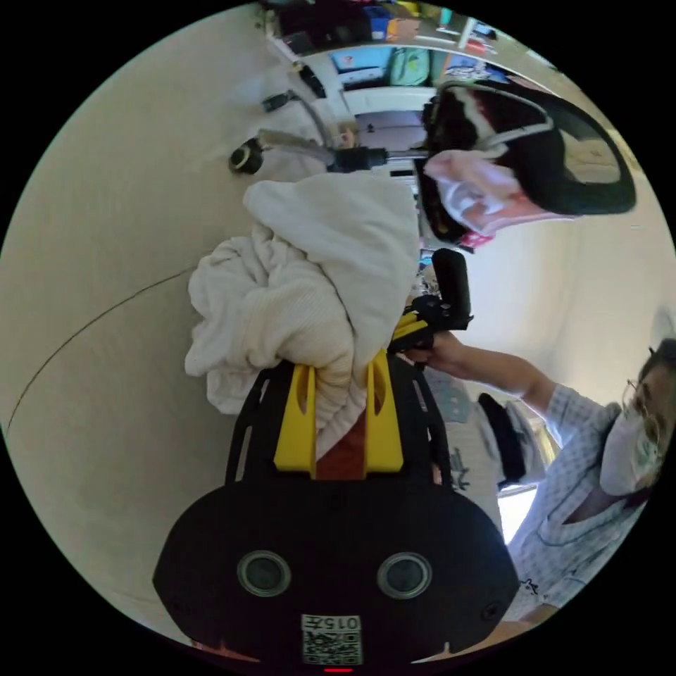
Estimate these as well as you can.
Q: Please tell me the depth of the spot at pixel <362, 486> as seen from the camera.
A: around 0.050 m
